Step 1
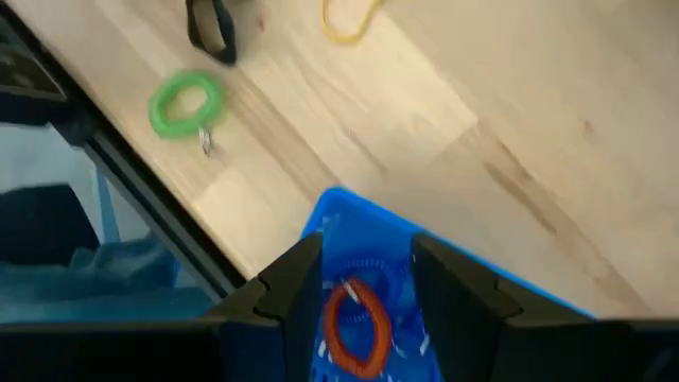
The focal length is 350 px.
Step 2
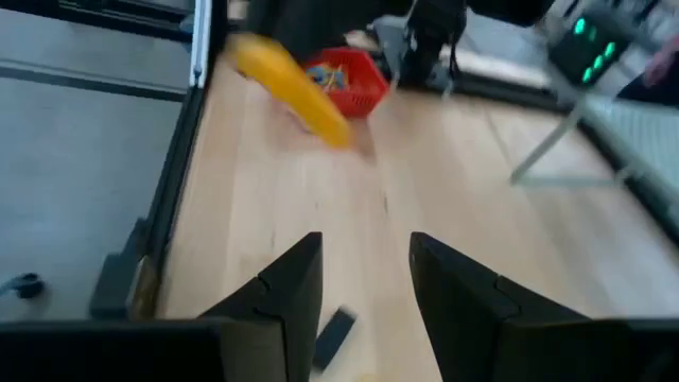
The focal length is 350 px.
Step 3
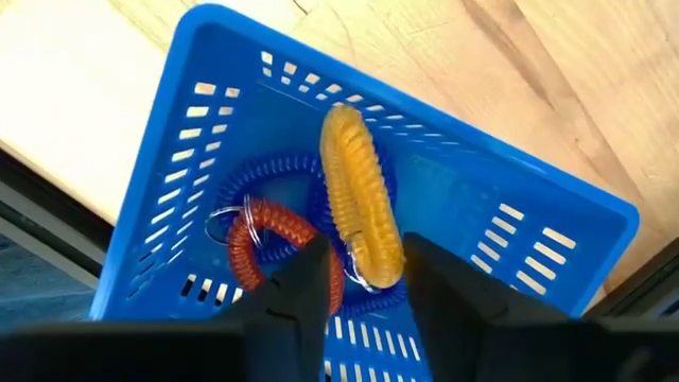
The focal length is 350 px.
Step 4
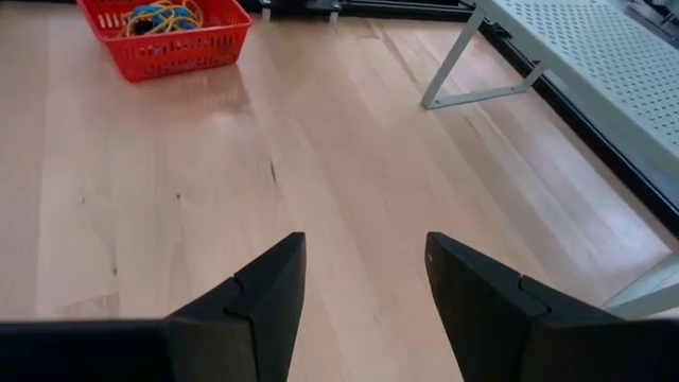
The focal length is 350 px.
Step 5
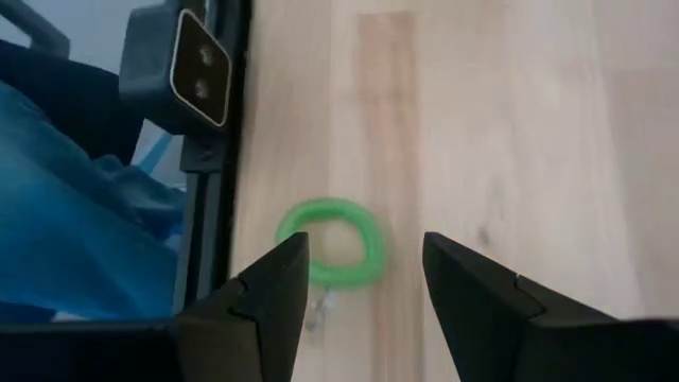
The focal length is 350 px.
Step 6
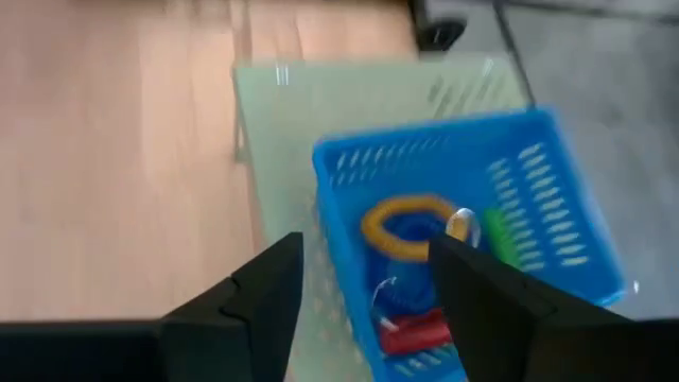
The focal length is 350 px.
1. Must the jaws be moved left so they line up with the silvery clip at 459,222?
no
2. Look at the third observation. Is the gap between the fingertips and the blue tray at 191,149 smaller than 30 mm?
no
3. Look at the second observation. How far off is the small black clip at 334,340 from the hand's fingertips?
My estimate: 223 mm.
